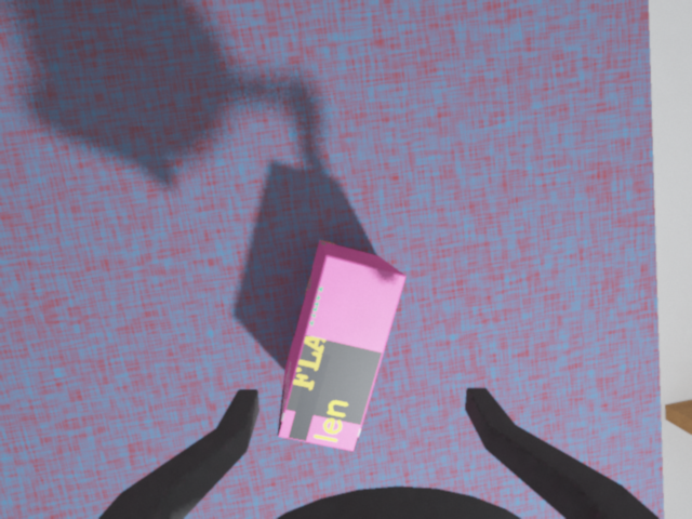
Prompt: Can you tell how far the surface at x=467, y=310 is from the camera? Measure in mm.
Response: ~304 millimeters

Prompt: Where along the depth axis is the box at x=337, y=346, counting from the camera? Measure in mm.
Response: ~210 millimeters

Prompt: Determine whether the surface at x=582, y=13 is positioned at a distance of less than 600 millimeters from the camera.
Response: Yep

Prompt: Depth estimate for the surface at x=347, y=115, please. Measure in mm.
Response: ~276 millimeters

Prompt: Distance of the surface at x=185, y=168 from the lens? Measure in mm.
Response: ~270 millimeters

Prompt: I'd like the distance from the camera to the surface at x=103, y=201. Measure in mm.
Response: ~268 millimeters

